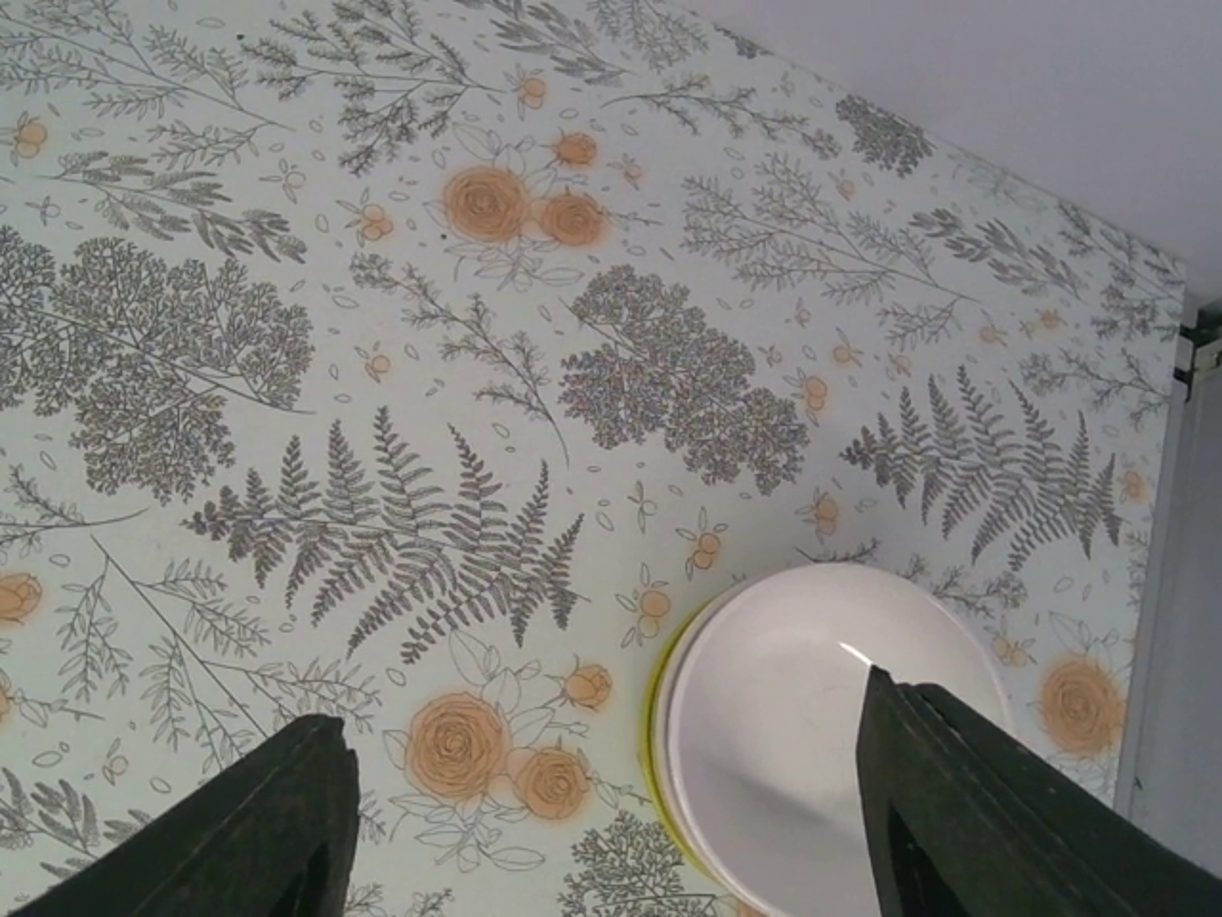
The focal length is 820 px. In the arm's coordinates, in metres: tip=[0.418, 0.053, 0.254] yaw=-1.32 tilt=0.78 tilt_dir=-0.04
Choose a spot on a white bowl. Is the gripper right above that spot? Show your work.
White bowl: at (835, 619)
Spot straight below the gripper: (447, 730)
Error right in the image ≈ 0.125 m
Error up in the image ≈ 0.037 m
Image right, in the arm's axes = (cos(yaw), sin(yaw)) = (cos(-1.32), sin(-1.32)) = (0.248, -0.969)
Image up, in the arm's axes = (-sin(yaw), cos(yaw)) = (0.969, 0.248)
Move = error right × image right + error up × image up = 0.125 × (0.248, -0.969) + 0.037 × (0.969, 0.248) = (0.067, -0.112) m
Goal = tip + move = (0.418, 0.053) + (0.067, -0.112) = (0.485, -0.059) m
Length of the move = √(0.067² + (-0.112)²) = 0.131 m
Lined up (within 0.02 m)? 0.131 ≥ 0.02, so no
